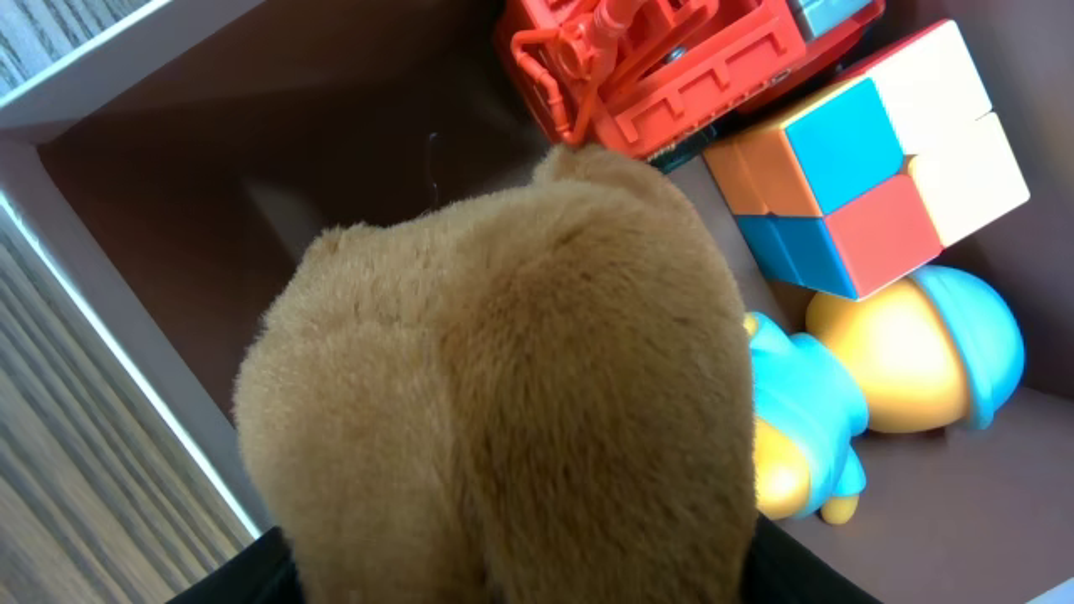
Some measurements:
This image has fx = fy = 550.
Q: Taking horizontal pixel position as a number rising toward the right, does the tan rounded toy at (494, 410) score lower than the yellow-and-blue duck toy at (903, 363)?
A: Yes
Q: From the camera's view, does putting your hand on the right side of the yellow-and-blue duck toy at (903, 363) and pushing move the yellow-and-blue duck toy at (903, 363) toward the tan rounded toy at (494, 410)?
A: Yes
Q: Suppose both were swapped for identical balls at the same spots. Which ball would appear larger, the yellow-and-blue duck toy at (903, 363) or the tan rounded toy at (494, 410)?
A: The tan rounded toy
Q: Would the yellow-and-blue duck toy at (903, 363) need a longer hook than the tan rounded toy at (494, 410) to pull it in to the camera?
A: Yes
